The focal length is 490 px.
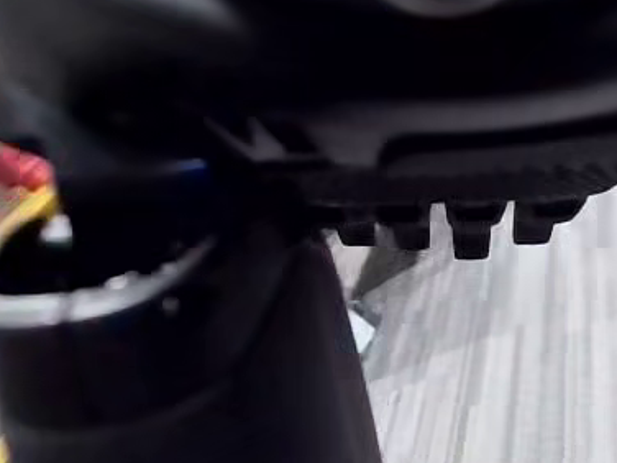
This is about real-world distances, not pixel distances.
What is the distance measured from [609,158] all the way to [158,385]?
0.059 metres

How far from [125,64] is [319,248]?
0.029 meters

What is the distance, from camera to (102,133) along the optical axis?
0.059 m

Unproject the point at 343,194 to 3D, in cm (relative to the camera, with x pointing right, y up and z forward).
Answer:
(0.5, 0.5, 7.0)

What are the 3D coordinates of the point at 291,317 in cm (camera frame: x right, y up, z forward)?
(-0.2, -1.1, 6.2)

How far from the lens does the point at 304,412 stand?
0.208 feet

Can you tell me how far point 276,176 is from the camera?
6.3cm

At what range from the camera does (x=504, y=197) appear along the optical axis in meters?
0.070

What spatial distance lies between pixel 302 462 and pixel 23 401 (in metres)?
0.031

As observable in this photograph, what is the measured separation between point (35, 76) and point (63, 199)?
0.043 feet

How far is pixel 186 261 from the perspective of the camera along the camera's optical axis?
5.4 cm

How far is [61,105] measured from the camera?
0.197ft

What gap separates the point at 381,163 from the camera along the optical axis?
0.206 ft

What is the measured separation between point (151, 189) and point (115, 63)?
0.041 feet

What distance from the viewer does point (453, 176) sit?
65 millimetres

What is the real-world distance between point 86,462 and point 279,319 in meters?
0.024

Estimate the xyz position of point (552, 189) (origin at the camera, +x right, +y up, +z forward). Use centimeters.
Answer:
(3.5, 0.6, 6.8)

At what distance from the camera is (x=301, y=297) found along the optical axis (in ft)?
0.209
